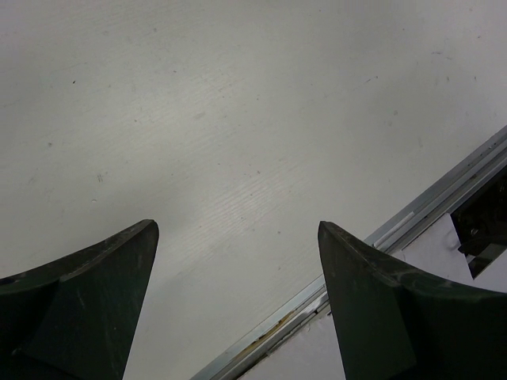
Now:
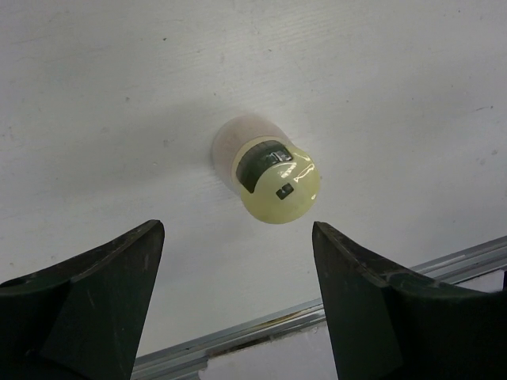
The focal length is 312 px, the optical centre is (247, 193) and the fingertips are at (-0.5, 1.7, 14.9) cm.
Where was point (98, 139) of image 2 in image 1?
[28, 191]
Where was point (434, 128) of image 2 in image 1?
[339, 105]
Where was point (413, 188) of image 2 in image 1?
[343, 161]
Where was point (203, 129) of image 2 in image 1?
[134, 155]
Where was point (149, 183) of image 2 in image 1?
[93, 222]
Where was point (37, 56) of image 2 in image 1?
out of view
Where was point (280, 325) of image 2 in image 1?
[272, 338]
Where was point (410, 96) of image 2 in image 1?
[308, 82]
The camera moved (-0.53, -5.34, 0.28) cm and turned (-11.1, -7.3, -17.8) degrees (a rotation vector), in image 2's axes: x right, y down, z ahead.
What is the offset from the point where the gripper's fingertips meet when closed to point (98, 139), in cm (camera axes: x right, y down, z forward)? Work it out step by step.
In image 1: (28, 191)
Lens distortion: small
With the camera's turn undone = (28, 191) rotated by (11.1, 7.3, 17.8) degrees = (95, 74)
Disparity in y = 74 - 139 = -65 px
Pixels from centre = 74 - 193 = -119 px
Depth = (focal length * move down - pixels from centre * move ahead) / disparity = (312 * (-5.34) - (-119) * 0.28) / (-65) = (-1666.08 - (-33.32)) / (-65) = -1632.76 / (-65) = 25.1 cm
Right of the camera = (x - centre x) * depth / focal length = (98 - 247) * 25.1 / 312 = -12.0 cm
Down from the camera = (y - centre y) * depth / focal length = (139 - 193) * 25.1 / 312 = -4.3 cm
From the fingertips = (right, down, depth) - fingertips = (-12.0, -4.3, 25.1) - (-0.5, 1.7, 14.9) = (-11.5, -6.0, 10.2) cm
Would closing now pinch that exact spot? no
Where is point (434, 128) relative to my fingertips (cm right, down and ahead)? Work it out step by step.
In image 1: (339, 105)
Lens distortion: small
With the camera's turn undone = (339, 105) rotated by (11.1, 7.3, 17.8) degrees = (428, 73)
Disparity in y = 73 - 128 = -55 px
Pixels from centre = 73 - 193 = -120 px
Depth = (focal length * move down - pixels from centre * move ahead) / disparity = (312 * (-5.34) - (-120) * 0.28) / (-55) = (-1666.08 - (-33.6)) / (-55) = -1632.48 / (-55) = 29.7 cm
Right of the camera ≈ 18.0 cm
Down from the camera ≈ -6.2 cm
From the fingertips = (right, down, depth) - fingertips = (18.0, -6.2, 29.7) - (-0.5, 1.7, 14.9) = (18.5, -7.9, 14.8) cm
Would closing now pinch that exact spot? no
